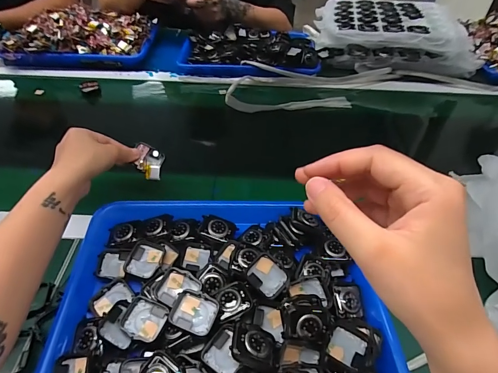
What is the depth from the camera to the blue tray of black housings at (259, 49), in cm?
79.2
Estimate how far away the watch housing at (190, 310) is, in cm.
31.5
